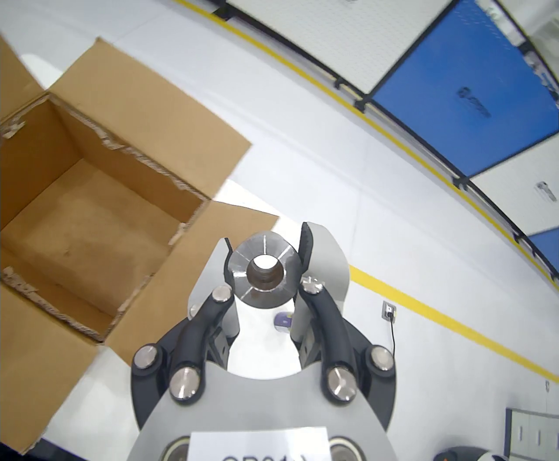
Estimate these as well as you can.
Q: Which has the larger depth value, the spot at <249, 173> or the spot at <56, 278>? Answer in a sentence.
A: Between the spot at <249, 173> and the spot at <56, 278>, the more distant from the lens is the spot at <249, 173>.
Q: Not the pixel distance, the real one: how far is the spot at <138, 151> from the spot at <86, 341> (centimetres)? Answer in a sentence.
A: The spot at <138, 151> and the spot at <86, 341> are 24.9 centimeters apart.
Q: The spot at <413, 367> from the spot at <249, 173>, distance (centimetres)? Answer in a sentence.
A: The actual distance between the spot at <413, 367> and the spot at <249, 173> is close to 158.6 centimeters.
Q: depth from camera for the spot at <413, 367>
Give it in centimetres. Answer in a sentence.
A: The camera sees the spot at <413, 367> at a depth of 128.9 centimeters.
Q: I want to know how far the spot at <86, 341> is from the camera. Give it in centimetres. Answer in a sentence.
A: The photo places the spot at <86, 341> at a depth of 21.9 centimeters.
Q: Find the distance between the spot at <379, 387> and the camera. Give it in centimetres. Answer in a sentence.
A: The photo places the spot at <379, 387> at a depth of 6.5 centimeters.
